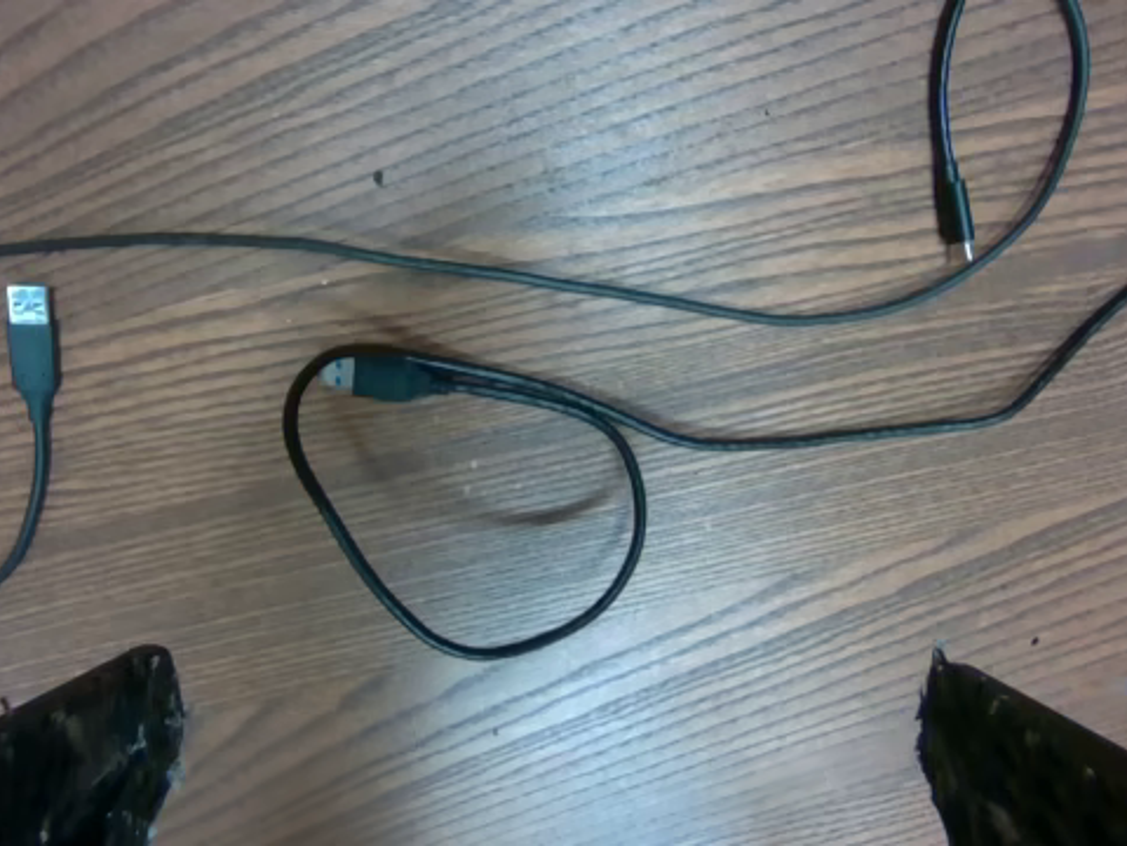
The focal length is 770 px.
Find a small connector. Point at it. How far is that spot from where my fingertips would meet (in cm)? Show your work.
Where the fingertips would meet: at (556, 694), depth ≈ 9.5 cm
Small connector: at (31, 327), depth ≈ 26.7 cm
Ahead = object depth - fingertip depth = 26.7 - 9.5 = 17.2 cm
Right of the fingertips ≈ -18.7 cm
Down from the fingertips ≈ -6.8 cm
Total distance = sqrt(ahead^2 + right^2 + down^2) = sqrt(17.2^2 + (-18.7)^2 + (-6.8)^2) = 26.3 cm
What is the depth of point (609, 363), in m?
0.29
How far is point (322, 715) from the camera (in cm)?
32.2
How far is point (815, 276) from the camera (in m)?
0.29
